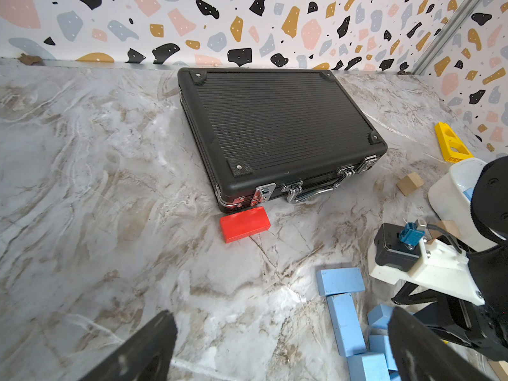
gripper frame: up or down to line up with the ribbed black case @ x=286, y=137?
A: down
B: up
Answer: B
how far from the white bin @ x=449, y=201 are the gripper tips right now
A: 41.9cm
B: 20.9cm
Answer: A
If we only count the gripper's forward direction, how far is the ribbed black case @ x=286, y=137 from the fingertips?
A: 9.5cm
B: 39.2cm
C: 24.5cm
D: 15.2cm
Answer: C
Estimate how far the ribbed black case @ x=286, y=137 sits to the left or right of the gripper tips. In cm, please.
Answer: 0.6cm right.
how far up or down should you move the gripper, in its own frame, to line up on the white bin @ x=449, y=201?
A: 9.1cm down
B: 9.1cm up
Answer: A
